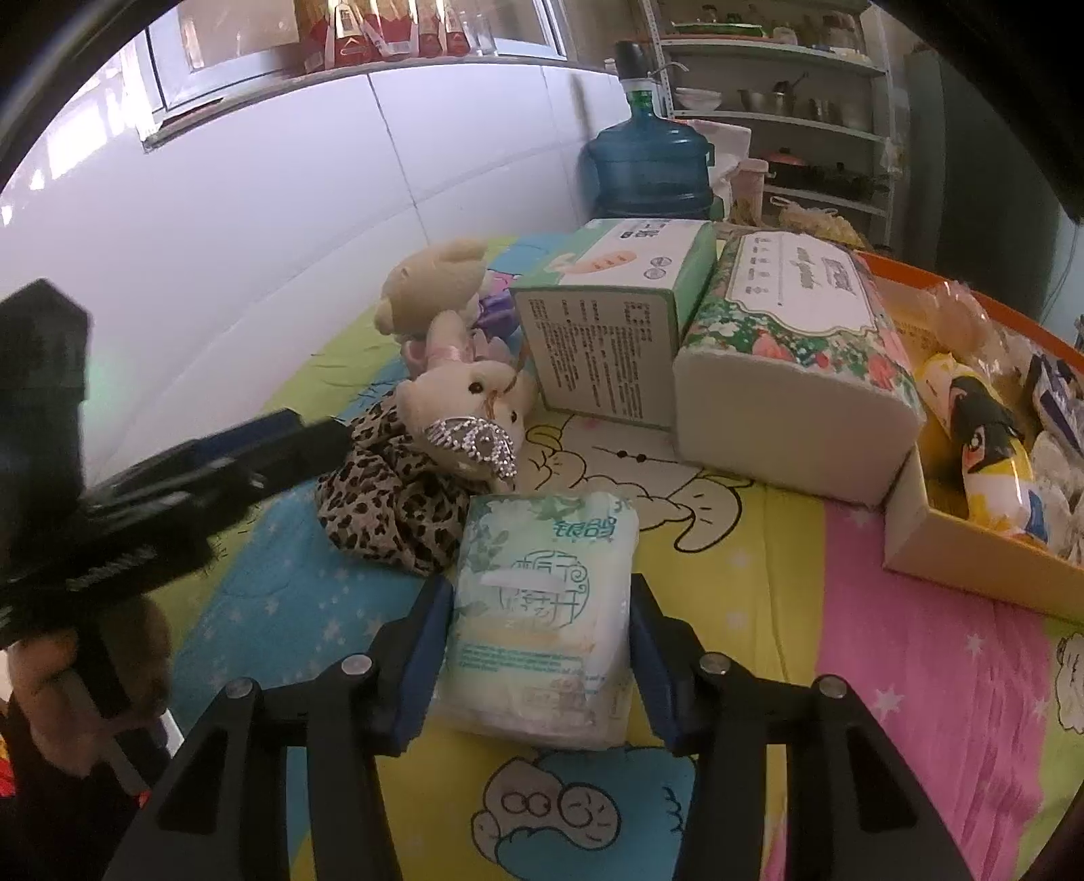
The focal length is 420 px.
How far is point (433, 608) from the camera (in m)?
0.101
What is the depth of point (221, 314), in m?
0.251
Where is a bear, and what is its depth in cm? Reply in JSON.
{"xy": [434, 278], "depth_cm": 16.2}
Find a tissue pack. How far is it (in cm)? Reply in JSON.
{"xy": [543, 610], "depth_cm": 10.5}
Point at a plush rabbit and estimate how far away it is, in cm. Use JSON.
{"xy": [468, 400], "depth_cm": 13.4}
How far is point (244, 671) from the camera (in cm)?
13.3
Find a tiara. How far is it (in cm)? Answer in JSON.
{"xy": [475, 438], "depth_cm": 12.5}
